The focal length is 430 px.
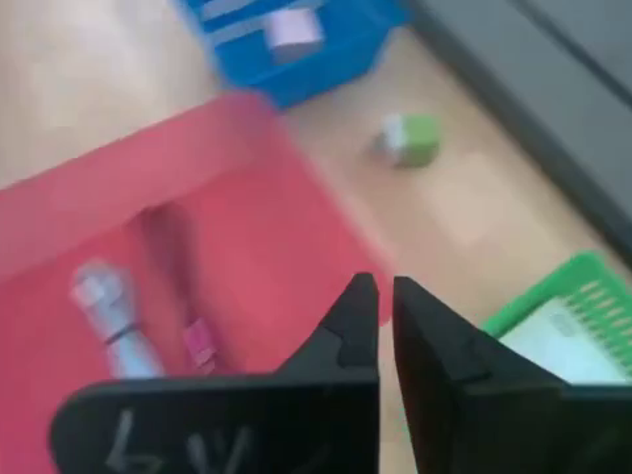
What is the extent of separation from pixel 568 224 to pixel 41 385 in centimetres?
38.7

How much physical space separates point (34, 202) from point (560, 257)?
0.362 m

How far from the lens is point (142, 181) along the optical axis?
0.307 meters

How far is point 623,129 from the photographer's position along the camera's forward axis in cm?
126.3

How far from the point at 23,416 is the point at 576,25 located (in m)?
1.832

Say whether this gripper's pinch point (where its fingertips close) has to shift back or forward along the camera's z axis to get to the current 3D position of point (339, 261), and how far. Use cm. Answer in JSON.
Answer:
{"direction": "forward", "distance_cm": 18.7}

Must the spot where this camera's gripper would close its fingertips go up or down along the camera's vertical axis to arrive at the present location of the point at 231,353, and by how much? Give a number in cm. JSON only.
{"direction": "down", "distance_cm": 5.7}

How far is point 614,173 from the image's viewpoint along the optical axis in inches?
47.11

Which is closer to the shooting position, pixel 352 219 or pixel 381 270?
pixel 381 270

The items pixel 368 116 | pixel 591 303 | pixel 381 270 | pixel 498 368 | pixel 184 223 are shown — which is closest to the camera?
pixel 498 368

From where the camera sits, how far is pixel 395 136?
32.6 cm

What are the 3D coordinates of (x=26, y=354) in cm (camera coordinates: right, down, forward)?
(-18.3, 7.5, 28.7)

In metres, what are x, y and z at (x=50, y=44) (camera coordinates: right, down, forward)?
(-0.237, -0.173, 0.402)

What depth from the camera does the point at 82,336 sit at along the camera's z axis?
0.955 ft

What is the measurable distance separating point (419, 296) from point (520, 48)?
64.29 inches

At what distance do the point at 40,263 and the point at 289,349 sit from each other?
184mm

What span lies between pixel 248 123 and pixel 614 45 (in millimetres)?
1650

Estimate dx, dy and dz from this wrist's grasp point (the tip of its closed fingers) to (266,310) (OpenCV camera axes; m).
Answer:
(-0.053, 0.032, 0.190)

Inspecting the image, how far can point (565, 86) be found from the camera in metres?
1.339

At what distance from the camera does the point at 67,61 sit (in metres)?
0.394

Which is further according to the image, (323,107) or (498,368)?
(323,107)

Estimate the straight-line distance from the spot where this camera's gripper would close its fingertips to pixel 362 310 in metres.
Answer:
0.026

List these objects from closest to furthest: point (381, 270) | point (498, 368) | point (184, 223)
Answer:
point (498, 368) < point (381, 270) < point (184, 223)

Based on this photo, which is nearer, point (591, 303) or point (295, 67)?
point (591, 303)

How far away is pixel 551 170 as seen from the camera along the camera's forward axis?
0.339 m

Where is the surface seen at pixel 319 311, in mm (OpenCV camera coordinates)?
(3, 51, 297)

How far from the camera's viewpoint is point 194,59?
0.395 meters
